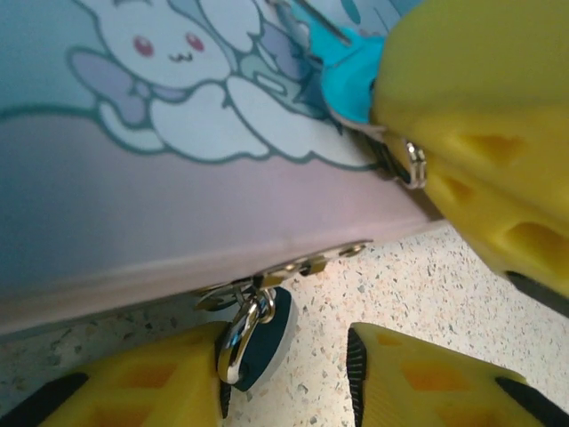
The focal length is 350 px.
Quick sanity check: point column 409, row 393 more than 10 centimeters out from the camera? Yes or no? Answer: no
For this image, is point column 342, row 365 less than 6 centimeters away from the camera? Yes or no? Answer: no
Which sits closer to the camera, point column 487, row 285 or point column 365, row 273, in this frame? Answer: point column 365, row 273
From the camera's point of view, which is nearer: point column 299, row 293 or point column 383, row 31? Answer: point column 383, row 31
